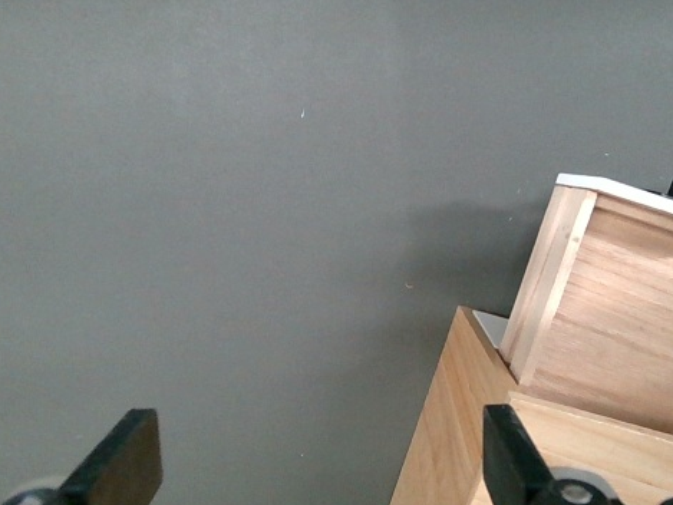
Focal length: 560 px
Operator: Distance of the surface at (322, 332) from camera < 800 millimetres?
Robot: yep
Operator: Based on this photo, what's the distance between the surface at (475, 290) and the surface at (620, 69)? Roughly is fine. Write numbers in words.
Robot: two hundred sixty-one millimetres
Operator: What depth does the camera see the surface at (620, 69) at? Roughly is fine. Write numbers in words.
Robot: five hundred twenty-four millimetres
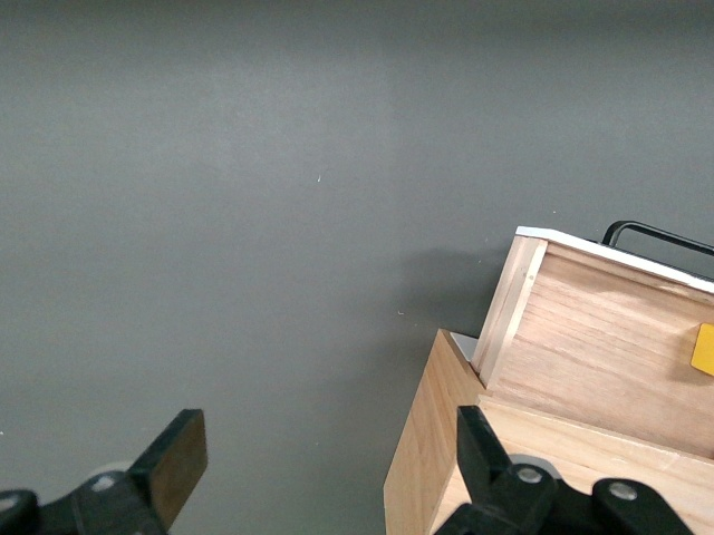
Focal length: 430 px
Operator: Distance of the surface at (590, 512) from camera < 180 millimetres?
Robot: yep
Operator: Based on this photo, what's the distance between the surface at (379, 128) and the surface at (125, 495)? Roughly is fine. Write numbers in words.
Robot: five hundred four millimetres
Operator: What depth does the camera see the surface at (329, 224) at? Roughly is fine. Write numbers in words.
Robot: five hundred sixty-three millimetres
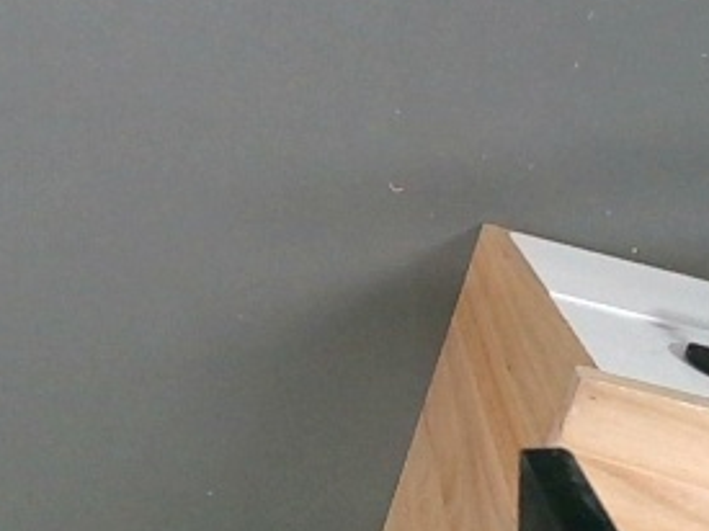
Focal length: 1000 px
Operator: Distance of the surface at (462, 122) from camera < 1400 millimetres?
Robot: yep
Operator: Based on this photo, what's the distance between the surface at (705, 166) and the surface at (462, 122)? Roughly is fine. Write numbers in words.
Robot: one hundred forty-five millimetres
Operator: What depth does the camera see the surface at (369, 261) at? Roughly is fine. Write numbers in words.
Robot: six hundred four millimetres
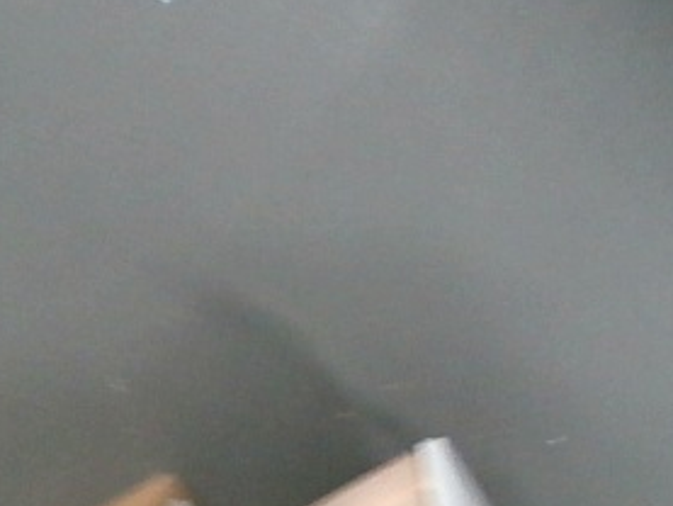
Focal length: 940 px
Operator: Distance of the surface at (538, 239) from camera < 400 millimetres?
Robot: nope
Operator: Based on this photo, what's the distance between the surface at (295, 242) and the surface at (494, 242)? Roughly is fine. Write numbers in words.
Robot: one hundred three millimetres
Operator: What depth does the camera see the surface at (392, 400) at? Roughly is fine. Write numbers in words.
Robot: five hundred ten millimetres
